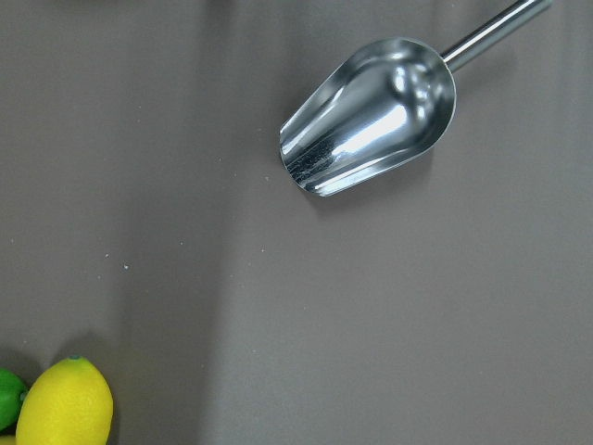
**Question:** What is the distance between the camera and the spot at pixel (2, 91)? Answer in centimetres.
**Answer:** 36.9 centimetres.

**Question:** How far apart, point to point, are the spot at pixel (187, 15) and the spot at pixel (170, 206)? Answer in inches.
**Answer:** Close to 6.6 inches.

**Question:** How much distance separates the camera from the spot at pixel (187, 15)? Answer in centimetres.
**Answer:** About 37.4 centimetres from the camera.

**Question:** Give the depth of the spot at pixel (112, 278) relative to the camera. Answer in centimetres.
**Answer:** It's 36.8 centimetres away.

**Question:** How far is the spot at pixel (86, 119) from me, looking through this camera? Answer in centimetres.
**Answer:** Roughly 37.0 centimetres from the viewpoint.

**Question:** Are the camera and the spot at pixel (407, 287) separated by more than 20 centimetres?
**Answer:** yep

